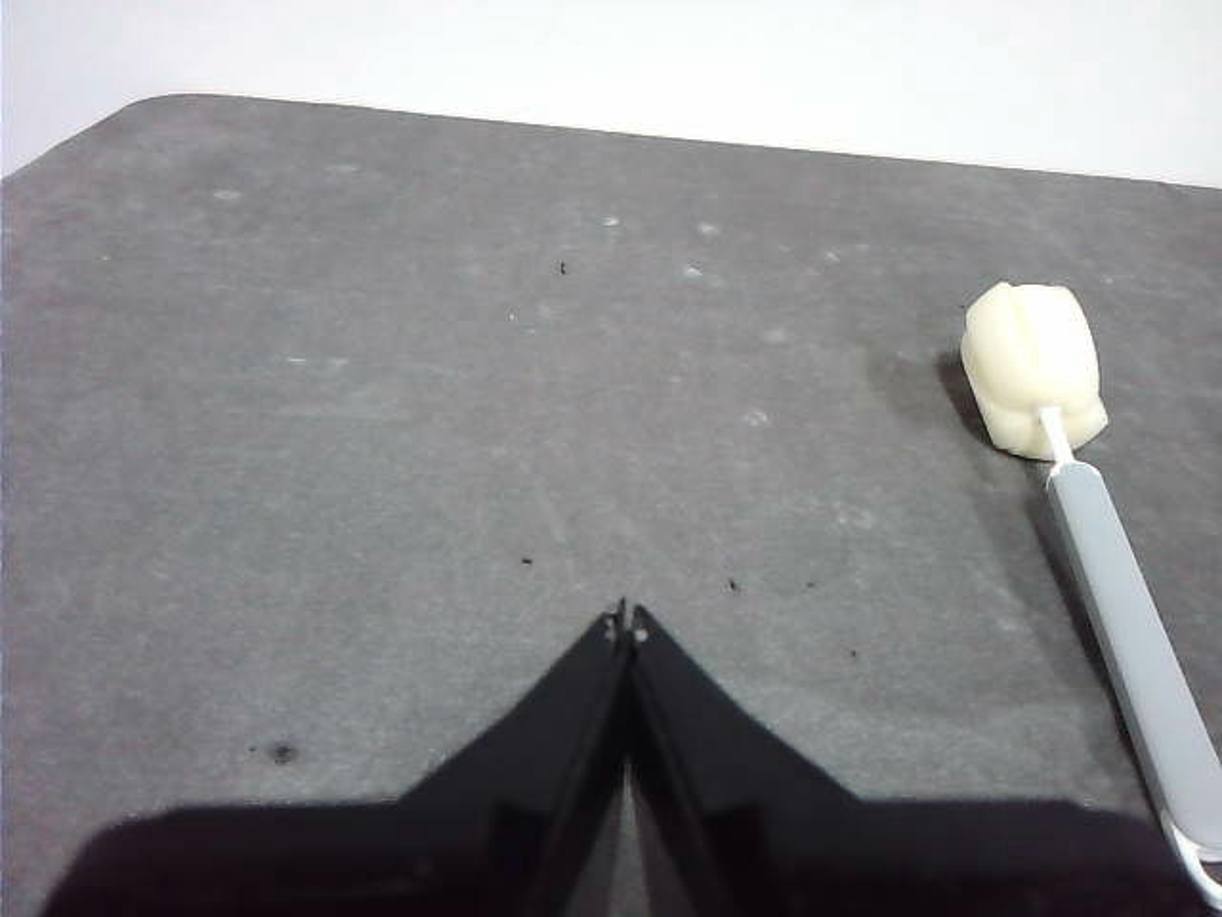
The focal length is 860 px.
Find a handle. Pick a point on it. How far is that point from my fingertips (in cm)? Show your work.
Where the fingertips would meet: at (632, 668), depth: about 12.3 cm
Handle: at (1177, 755), depth: about 24.5 cm
Ahead = object depth - fingertip depth = 24.5 - 12.3 = 12.2 cm
Right of the fingertips: about 15.4 cm
Down from the fingertips: about 5.4 cm
Straight-line distance = sqrt(ahead^2 + right^2 + down^2) = sqrt(12.2^2 + 15.4^2 + 5.4^2) = 20.4 cm
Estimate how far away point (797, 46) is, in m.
0.673
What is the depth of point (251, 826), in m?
0.056
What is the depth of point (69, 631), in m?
0.255
